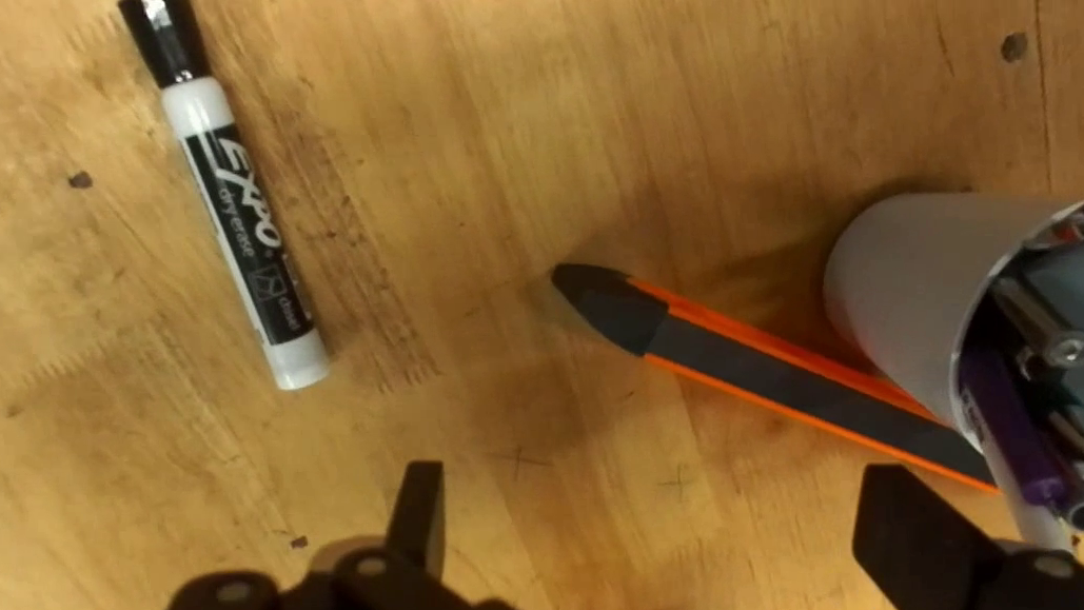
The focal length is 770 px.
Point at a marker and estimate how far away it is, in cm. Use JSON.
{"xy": [254, 264], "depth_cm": 22.7}
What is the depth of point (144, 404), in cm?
25.4
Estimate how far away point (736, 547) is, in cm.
31.7
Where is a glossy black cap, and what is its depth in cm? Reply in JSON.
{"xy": [183, 70], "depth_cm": 20.9}
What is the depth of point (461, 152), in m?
0.243
